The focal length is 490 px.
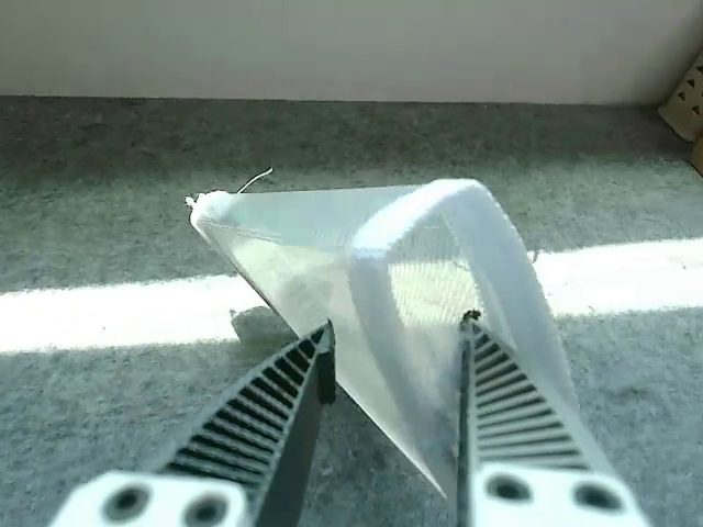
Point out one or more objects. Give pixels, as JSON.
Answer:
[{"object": "pouch", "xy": [331, 253]}]

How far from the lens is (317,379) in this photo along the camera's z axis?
118mm

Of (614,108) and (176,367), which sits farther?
(614,108)

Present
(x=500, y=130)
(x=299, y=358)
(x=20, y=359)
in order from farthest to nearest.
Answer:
(x=500, y=130), (x=20, y=359), (x=299, y=358)

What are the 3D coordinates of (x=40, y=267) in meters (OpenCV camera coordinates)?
(-0.195, 0.004, 0.313)

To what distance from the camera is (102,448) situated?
9.91 inches

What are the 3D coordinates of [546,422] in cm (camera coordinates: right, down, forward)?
(3.3, 2.7, 8.4)

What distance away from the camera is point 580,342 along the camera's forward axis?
367mm

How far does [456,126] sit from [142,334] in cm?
38.1

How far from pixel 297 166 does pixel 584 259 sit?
0.261 m

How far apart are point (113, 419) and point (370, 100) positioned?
1.214ft

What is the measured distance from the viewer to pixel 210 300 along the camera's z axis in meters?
0.324

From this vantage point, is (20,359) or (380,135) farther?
(380,135)

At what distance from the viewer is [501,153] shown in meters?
0.515

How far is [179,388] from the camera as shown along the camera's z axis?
0.281 metres

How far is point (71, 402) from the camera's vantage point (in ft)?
0.863

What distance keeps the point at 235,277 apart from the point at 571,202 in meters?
0.332

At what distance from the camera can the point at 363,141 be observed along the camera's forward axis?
18.87 inches
